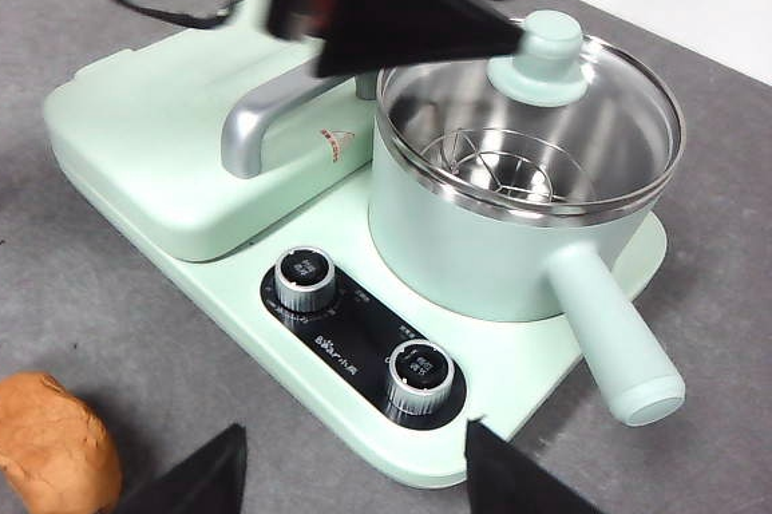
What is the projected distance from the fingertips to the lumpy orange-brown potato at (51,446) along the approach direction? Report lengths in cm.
14.4
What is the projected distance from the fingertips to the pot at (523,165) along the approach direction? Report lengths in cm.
27.1
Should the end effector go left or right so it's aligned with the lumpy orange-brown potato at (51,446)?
left
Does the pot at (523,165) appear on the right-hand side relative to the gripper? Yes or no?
yes
